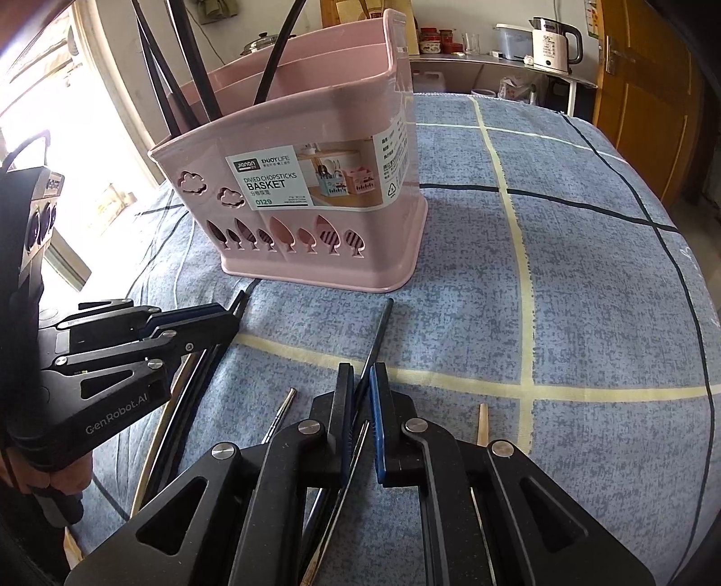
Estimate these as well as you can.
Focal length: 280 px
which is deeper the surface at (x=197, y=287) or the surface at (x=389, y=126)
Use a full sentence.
From the camera's viewpoint, the farther of the surface at (x=197, y=287) and the surface at (x=389, y=126) is the surface at (x=197, y=287).
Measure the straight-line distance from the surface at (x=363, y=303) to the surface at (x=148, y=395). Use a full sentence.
distance from the surface at (x=363, y=303) to the surface at (x=148, y=395) is roughly 117 mm
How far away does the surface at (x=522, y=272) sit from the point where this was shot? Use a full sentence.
Judging by eye, the surface at (x=522, y=272) is 139 mm from the camera.
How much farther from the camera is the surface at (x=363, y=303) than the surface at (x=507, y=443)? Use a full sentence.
Relative to the camera, the surface at (x=363, y=303) is deeper than the surface at (x=507, y=443) by 87 mm.
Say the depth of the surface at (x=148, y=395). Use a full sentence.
Looking through the camera, the surface at (x=148, y=395) is about 85 mm away.
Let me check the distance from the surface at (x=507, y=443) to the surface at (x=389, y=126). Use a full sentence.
The surface at (x=507, y=443) and the surface at (x=389, y=126) sit about 115 mm from each other.
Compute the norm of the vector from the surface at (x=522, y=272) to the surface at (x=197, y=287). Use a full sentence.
distance from the surface at (x=522, y=272) to the surface at (x=197, y=287) is roughly 222 mm
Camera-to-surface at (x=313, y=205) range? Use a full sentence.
The surface at (x=313, y=205) lies at roughly 121 mm from the camera.
